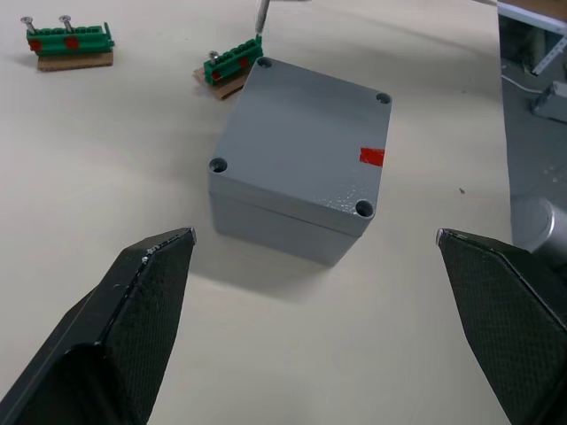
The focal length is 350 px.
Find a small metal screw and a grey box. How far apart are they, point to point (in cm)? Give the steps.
Small metal screw: at (27, 19), depth ~ 21.4 cm
Grey box: at (294, 189), depth ~ 14.3 cm
Difference in the image plane ~ 19.8 cm
Depth difference = 21.4 - 14.3 = 7.1 cm
Total distance = sqrt(difference in the image plane**2 + depth difference**2) = sqrt(19.8**2 + 7.1**2) = 21.0 cm
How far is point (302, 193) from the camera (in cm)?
14.3
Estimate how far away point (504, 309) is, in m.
0.070
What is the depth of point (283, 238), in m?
0.174
